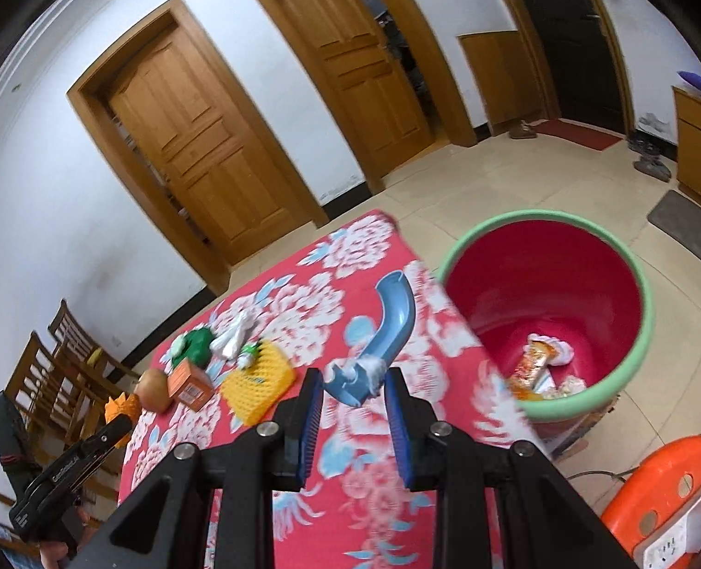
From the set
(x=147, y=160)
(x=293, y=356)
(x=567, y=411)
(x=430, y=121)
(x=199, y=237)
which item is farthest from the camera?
(x=430, y=121)

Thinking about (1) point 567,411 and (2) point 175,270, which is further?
(2) point 175,270

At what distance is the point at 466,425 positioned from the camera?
0.166 meters

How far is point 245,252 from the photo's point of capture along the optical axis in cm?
215.6

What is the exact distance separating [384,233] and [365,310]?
142 millimetres

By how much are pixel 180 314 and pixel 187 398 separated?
199.7 cm

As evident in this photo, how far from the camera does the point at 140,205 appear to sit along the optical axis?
1437 millimetres

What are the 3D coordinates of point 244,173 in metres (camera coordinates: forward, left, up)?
(1.809, 0.751, 0.803)

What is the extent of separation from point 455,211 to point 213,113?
65.87 inches

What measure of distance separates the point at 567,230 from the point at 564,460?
21.67 inches

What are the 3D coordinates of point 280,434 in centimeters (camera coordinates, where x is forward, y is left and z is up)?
(7.5, 2.1, -4.5)

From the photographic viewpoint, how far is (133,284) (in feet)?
5.512

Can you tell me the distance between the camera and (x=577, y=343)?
13.79 inches

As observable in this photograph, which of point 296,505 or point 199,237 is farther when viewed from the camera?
point 199,237

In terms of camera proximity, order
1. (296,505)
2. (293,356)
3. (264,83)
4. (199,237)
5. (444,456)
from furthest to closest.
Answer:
(199,237), (264,83), (293,356), (296,505), (444,456)

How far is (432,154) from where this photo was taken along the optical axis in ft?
6.780

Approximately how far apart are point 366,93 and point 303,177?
0.869m

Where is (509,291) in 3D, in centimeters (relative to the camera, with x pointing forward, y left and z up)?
(36.7, -23.1, -0.7)

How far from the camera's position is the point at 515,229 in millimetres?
308

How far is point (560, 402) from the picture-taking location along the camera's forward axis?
152 millimetres

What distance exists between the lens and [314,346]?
295 millimetres

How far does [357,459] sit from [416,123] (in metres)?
2.518

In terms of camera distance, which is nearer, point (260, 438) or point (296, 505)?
point (260, 438)
